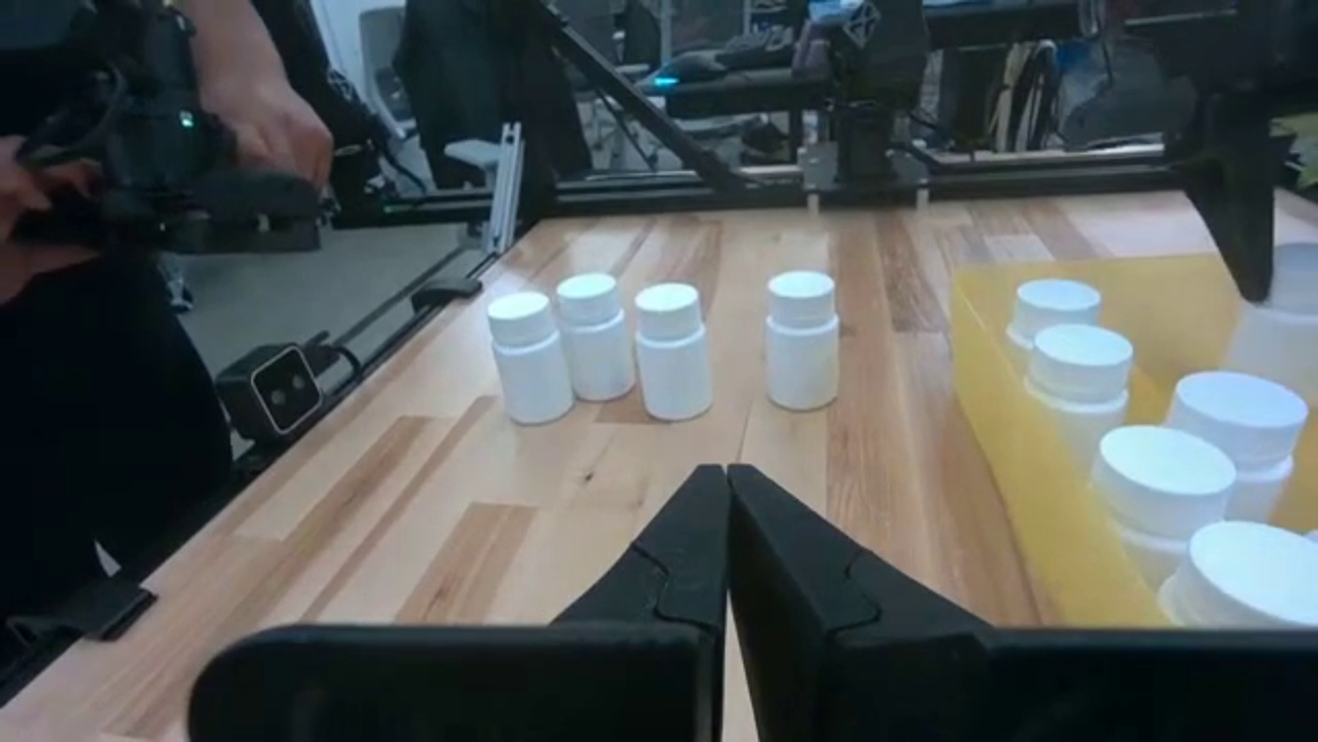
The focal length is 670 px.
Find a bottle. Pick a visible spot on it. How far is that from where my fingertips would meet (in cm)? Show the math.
Where the fingertips would meet: at (730, 488), depth ≈ 10.9 cm
Bottle: at (538, 400), depth ≈ 39.2 cm
Ahead = object depth - fingertip depth = 39.2 - 10.9 = 28.3 cm
Right of the fingertips ≈ -8.5 cm
Down from the fingertips ≈ -0.3 cm
Distance = sqrt(ahead^2 + right^2 + down^2) = sqrt(28.3^2 + (-8.5)^2 + (-0.3)^2) = 29.6 cm
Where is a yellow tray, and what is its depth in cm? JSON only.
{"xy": [1168, 295], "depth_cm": 35.0}
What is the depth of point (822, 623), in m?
0.060
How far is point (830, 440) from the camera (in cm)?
35.6
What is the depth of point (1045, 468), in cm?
24.5
